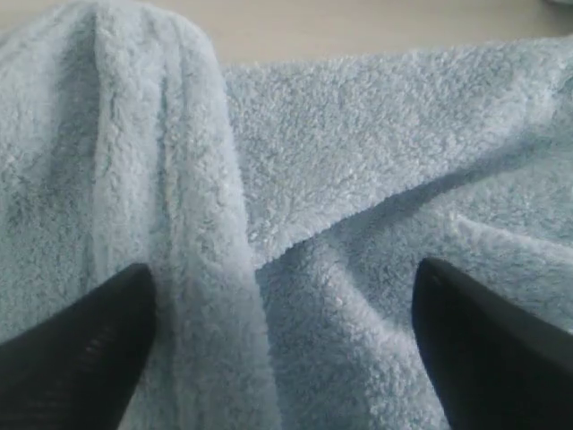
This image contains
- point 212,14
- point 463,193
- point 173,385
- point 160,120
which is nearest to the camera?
point 173,385

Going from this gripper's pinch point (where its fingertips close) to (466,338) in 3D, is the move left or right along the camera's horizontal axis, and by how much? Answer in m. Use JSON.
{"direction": "right", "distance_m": 0.036}

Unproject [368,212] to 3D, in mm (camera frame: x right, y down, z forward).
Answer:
(31, 6, 161)

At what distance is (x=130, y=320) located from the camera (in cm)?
10.1

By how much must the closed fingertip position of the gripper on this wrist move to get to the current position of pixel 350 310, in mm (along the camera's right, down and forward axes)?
(20, 5, 23)

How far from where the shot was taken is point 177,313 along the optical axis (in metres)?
0.12

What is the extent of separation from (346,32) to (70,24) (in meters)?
0.11

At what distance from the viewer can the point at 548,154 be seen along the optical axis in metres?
0.17

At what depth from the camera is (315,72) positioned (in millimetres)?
178

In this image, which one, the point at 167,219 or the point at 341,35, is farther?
the point at 341,35

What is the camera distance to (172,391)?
0.11m

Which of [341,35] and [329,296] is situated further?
[341,35]

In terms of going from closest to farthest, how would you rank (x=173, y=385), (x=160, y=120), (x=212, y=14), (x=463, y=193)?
1. (x=173, y=385)
2. (x=160, y=120)
3. (x=463, y=193)
4. (x=212, y=14)

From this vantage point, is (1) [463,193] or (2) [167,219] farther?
(1) [463,193]

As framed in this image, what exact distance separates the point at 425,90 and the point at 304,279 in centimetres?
8.9

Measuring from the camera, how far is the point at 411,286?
15.1 cm

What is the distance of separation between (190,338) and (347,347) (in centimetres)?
5.1

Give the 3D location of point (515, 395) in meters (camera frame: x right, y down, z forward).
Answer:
(0.038, 0.033, 0.074)

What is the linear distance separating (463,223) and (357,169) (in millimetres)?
41

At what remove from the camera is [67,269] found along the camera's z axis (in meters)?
0.12

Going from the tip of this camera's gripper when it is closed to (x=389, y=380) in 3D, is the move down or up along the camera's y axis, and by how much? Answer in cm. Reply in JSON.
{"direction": "down", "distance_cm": 2.3}

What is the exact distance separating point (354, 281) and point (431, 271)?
47mm

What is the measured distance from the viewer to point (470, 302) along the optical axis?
9.2 cm

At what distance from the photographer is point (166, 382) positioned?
11.4 centimetres

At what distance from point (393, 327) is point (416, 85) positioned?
94mm

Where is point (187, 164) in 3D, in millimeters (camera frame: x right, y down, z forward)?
(-29, -9, 131)

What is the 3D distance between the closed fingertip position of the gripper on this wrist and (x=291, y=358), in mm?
30
